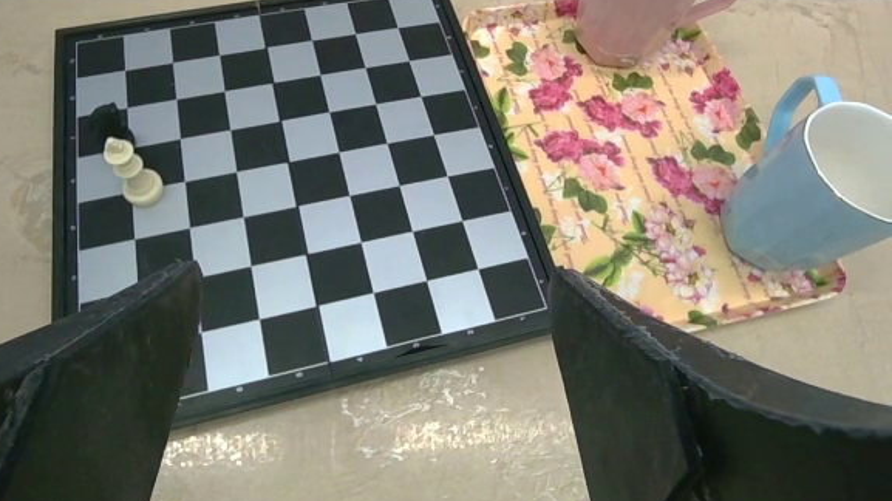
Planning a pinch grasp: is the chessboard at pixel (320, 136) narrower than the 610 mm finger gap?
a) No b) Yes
b) Yes

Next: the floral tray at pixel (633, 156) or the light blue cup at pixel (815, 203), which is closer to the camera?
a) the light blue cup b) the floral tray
a) the light blue cup

